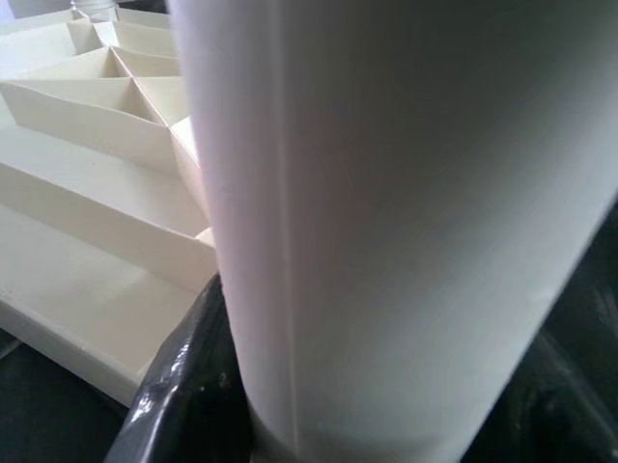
true distance point <297, 67> to point <472, 71>: 0.7 inches
line length point <239, 349> to point <263, 394>: 0.3 inches
camera range to point <472, 71>: 1.5 inches
depth to point <482, 29>: 1.4 inches
